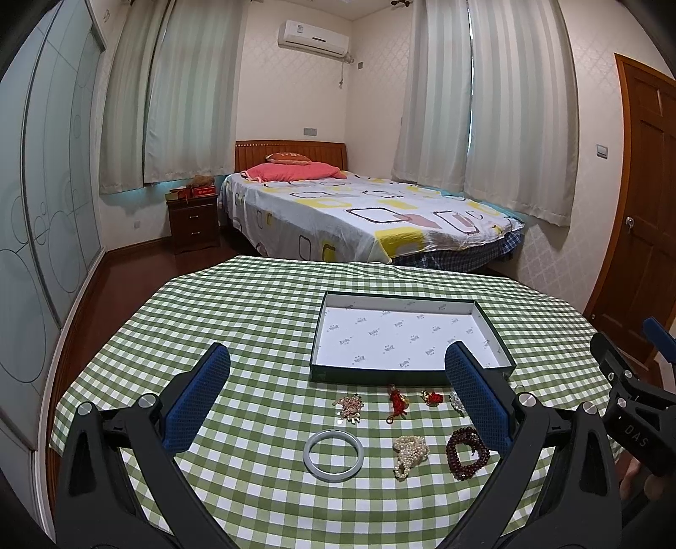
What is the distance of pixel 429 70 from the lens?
1624 mm

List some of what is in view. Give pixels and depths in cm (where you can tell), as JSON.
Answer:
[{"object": "red knot charm", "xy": [396, 403], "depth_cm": 31.0}, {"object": "pearl string", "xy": [410, 453]}, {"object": "pale bangle", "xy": [333, 453]}, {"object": "flat box", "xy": [405, 333], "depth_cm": 46.0}, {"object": "bed", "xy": [358, 215], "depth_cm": 98.4}]

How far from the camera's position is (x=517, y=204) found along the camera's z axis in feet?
4.718

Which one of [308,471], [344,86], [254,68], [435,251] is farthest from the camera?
[344,86]

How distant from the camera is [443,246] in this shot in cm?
98.0

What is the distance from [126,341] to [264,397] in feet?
1.011

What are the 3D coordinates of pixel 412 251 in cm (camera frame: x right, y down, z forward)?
(25.8, -7.4, 86.9)

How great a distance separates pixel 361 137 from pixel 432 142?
1065 millimetres

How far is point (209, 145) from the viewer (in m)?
1.995

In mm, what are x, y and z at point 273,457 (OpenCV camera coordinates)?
(-73, 210, 235)

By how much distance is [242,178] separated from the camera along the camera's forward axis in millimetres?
2110

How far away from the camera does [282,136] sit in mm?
2479

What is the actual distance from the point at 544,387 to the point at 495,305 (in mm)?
278

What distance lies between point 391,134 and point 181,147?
202.7 cm

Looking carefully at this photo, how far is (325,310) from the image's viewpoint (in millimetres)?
517

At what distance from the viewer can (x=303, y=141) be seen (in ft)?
8.616

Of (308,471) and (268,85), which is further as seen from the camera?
(268,85)
